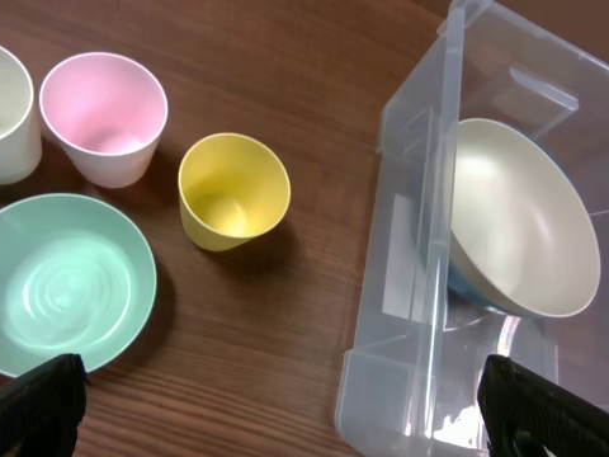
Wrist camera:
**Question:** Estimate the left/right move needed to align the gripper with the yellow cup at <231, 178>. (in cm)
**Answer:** 4.3 centimeters left

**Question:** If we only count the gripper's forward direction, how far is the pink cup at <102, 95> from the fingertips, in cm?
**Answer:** 24.4 centimeters

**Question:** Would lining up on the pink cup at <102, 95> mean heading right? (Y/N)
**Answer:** N

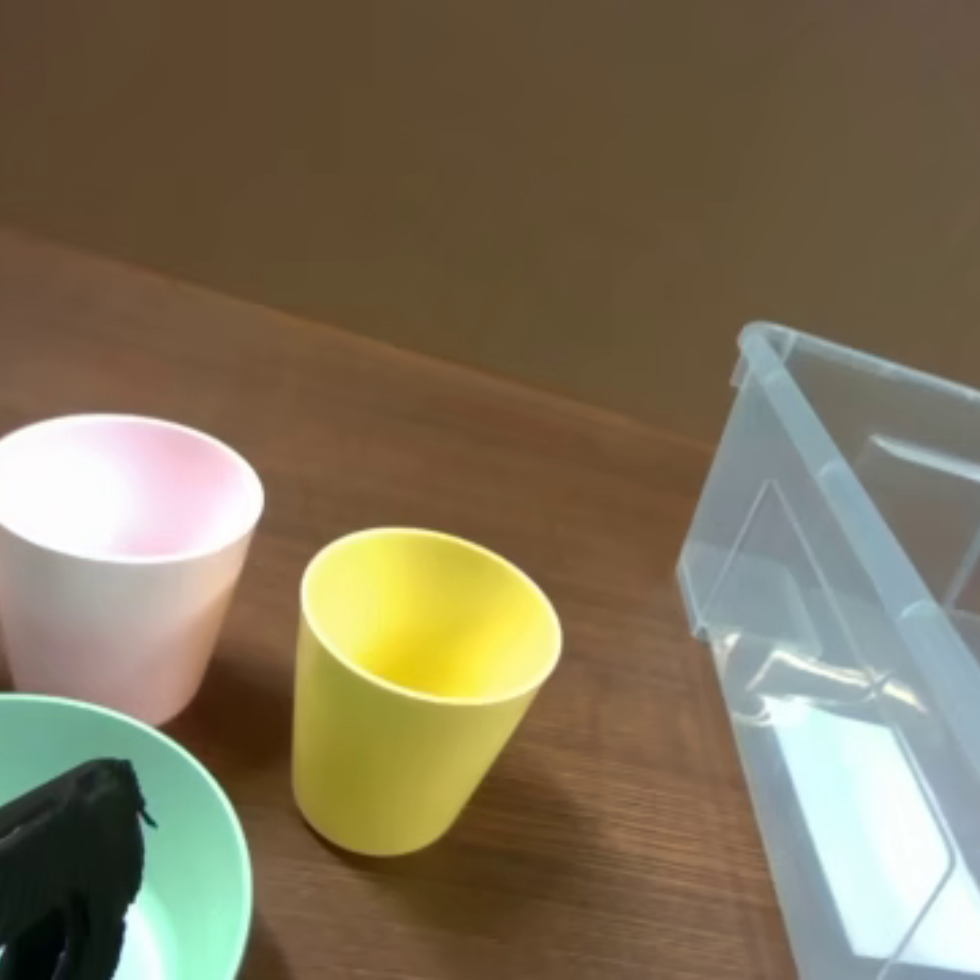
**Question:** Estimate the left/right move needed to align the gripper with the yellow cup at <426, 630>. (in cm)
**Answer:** 4.9 centimeters left

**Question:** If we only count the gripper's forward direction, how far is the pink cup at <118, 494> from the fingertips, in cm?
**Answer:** 19.1 centimeters

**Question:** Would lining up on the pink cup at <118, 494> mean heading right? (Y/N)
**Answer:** N

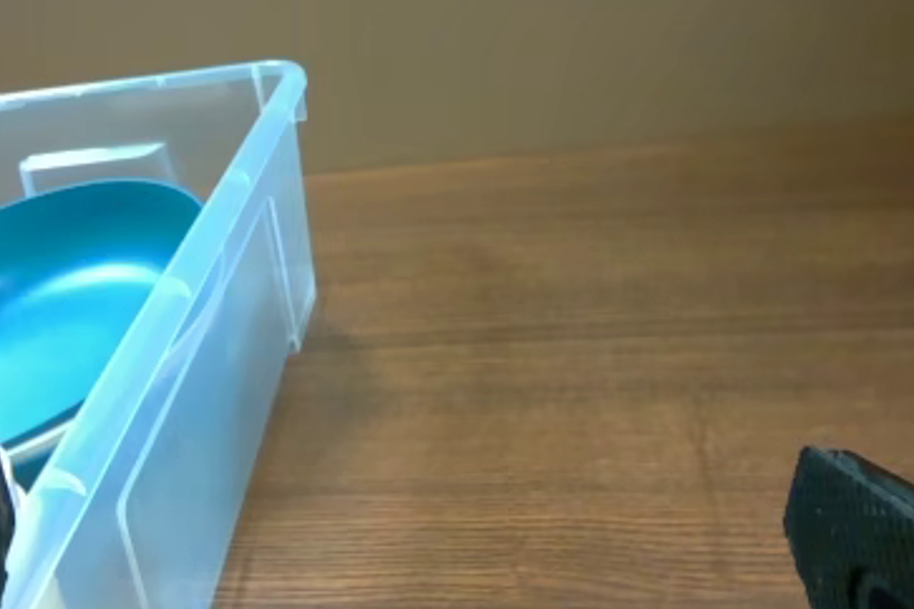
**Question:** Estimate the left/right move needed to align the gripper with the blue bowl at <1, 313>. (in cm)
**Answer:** 22.9 centimeters left

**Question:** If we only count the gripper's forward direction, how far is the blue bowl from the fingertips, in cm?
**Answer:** 29.7 centimeters

